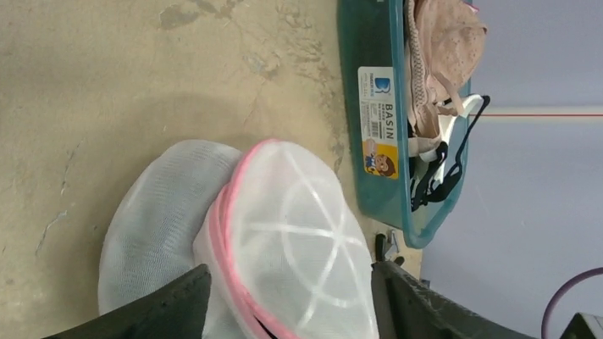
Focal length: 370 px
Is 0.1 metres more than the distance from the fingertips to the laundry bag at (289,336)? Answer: Yes.
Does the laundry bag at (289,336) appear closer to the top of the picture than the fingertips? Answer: No.
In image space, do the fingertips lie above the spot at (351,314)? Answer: Yes.
